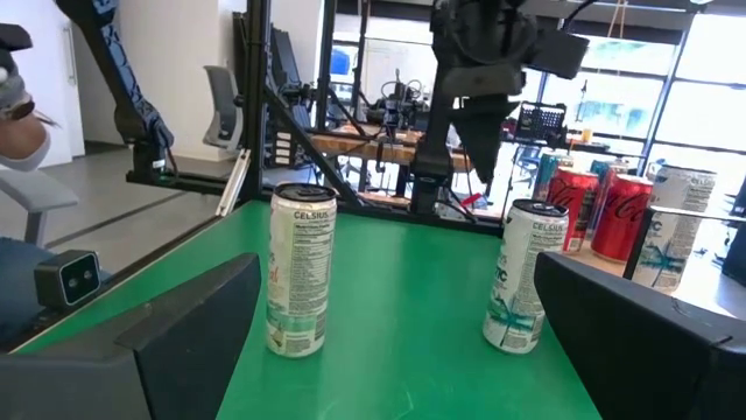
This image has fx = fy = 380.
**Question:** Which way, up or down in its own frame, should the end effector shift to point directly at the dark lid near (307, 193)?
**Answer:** Move the gripper down.

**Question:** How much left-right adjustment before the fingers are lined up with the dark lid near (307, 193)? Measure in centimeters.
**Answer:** It's 6.8 centimeters to the left.

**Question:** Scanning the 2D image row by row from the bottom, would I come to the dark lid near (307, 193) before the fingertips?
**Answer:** No.

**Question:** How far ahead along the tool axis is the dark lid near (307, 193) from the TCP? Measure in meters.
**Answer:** 0.222 meters or so.

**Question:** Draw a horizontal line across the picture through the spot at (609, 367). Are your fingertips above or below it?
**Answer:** The fingertips appear above the spot at (609, 367) in the picture.

